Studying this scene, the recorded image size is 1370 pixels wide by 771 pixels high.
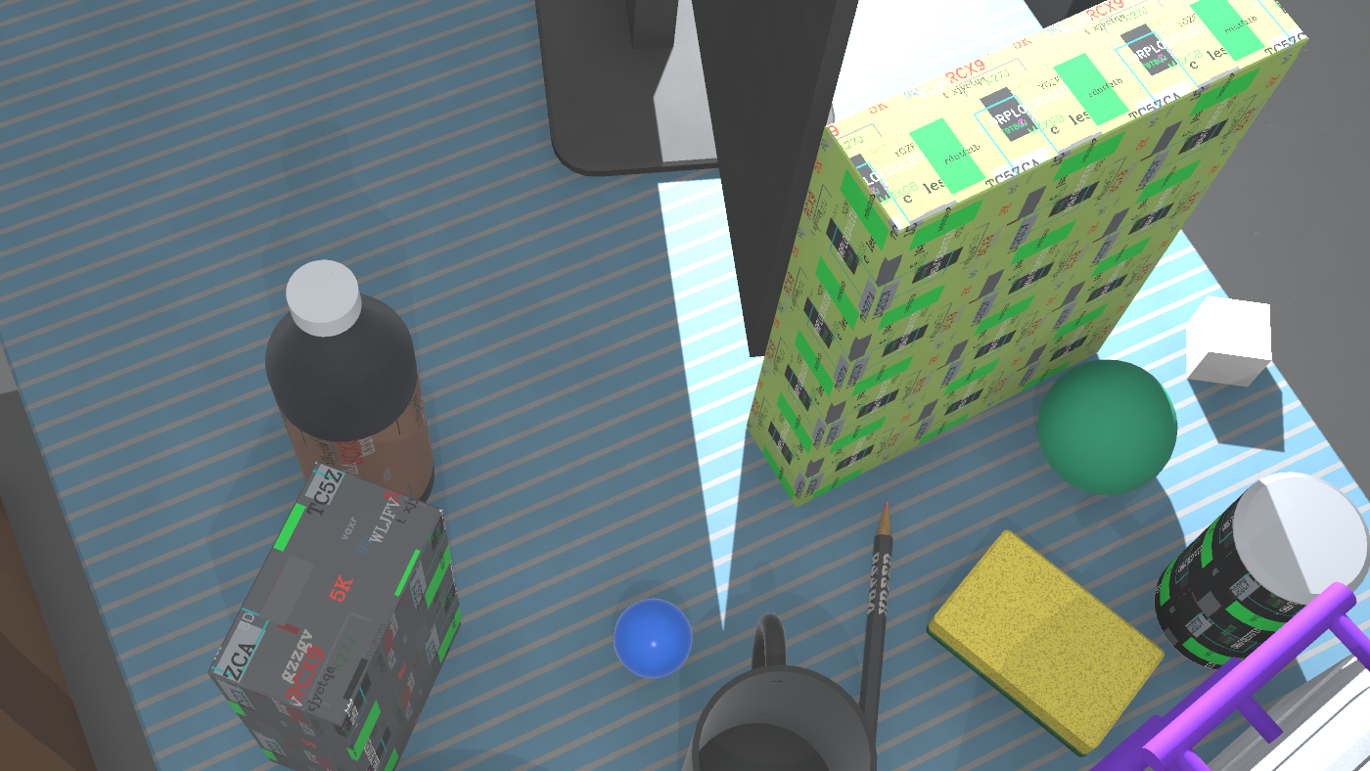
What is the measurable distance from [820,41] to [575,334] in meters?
0.35

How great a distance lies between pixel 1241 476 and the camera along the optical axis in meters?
0.92

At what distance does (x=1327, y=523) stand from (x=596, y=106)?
468 millimetres

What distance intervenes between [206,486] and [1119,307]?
1.621 ft

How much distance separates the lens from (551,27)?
1004mm

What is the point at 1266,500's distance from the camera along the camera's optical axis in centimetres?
78.2

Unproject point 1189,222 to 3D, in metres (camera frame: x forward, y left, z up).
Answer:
(1.890, -0.574, 0.185)

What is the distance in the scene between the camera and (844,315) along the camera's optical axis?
0.71m

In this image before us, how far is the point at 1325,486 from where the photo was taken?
78.7 cm

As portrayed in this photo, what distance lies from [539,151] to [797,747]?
0.38 m

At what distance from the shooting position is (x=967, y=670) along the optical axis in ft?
2.83

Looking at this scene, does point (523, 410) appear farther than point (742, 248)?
Yes

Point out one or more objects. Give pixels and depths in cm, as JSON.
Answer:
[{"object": "box", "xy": [999, 223], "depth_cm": 67.8}, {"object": "ball", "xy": [1107, 427], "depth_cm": 85.2}]

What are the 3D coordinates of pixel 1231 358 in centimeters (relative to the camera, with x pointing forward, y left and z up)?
(91.7, -30.2, 1.5)

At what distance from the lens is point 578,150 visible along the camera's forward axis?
969mm

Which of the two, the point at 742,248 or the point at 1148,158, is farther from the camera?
the point at 742,248

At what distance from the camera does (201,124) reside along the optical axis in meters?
0.97

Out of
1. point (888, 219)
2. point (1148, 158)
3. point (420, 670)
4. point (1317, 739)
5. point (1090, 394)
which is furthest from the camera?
point (1090, 394)
